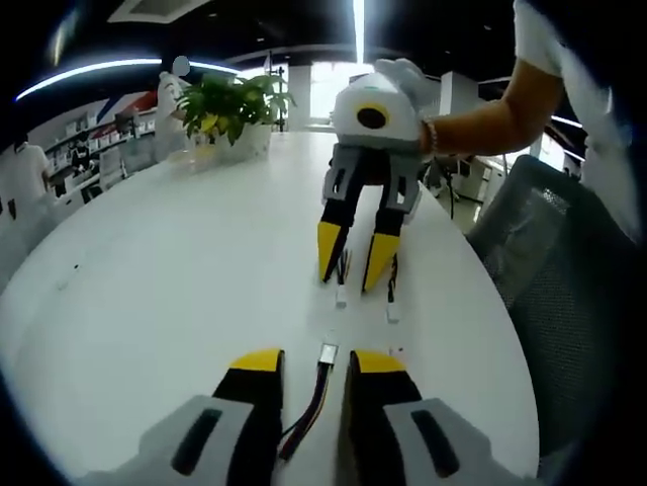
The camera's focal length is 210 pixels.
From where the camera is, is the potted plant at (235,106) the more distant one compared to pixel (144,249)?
Yes
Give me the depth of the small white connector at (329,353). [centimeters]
Around 13.1 cm.
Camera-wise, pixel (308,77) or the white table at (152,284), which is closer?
Should be the white table at (152,284).
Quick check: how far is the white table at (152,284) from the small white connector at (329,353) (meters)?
~0.190 m
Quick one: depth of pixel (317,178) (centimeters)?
It's about 44.7 cm away.
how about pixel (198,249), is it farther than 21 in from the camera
No
